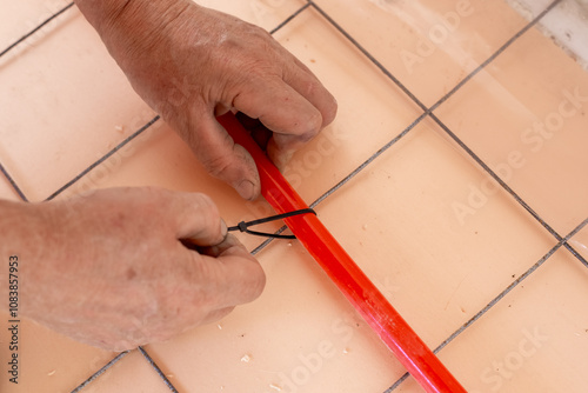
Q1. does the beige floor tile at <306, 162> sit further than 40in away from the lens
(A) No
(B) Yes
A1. (A)

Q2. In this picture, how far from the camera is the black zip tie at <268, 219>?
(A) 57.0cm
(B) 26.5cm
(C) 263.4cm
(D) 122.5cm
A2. (A)

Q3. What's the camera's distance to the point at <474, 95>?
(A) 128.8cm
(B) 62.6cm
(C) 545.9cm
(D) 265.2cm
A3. (B)

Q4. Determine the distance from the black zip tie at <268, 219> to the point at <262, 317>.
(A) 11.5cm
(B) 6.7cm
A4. (B)

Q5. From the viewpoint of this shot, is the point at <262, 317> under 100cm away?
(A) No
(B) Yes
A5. (B)

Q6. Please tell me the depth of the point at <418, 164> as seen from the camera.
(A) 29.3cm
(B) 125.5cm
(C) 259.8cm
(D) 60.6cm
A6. (D)

